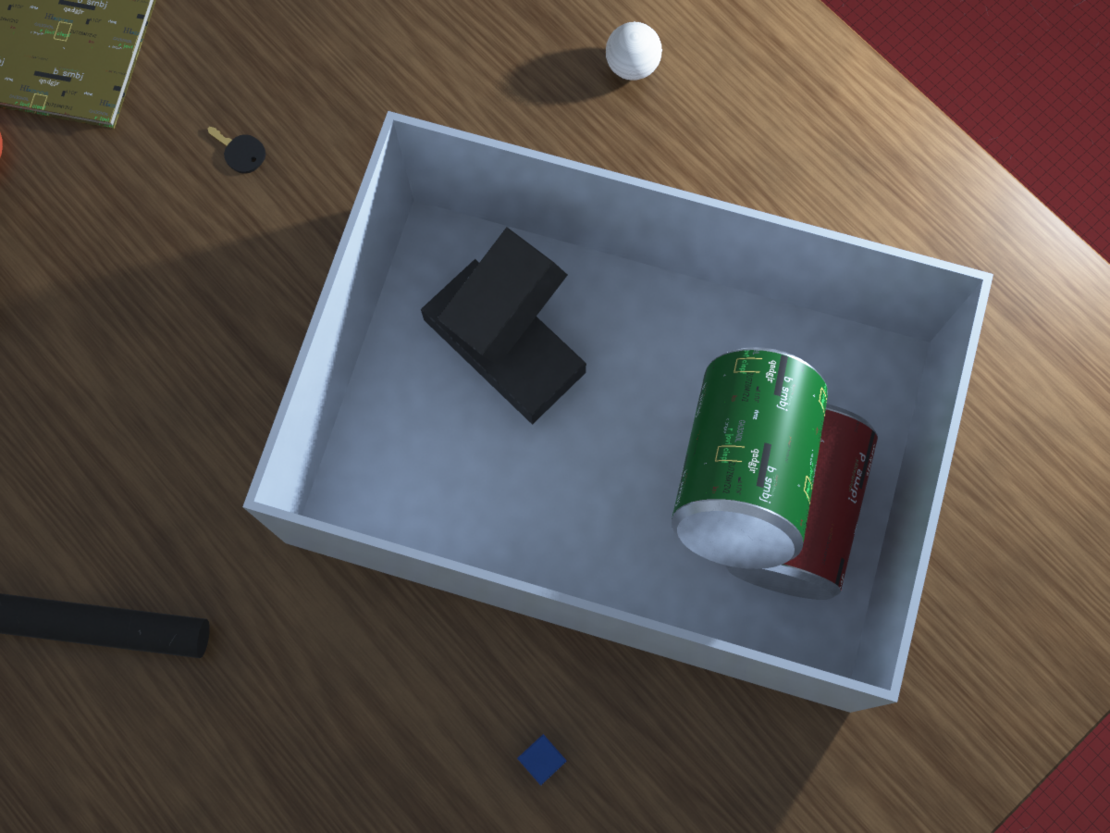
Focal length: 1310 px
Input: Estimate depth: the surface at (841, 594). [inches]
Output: Its depth is about 33.3 in.
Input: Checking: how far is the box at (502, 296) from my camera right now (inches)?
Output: About 32.7 in from the camera.
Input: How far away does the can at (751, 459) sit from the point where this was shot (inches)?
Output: I'd estimate 28.2 in.
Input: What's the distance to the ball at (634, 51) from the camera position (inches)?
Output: 36.0 in, roughly.
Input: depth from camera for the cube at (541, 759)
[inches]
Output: Depth: 31.6 in.
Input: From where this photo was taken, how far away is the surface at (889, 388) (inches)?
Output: Depth: 34.8 in.
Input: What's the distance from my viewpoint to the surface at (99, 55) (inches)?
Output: Close to 37.2 in.
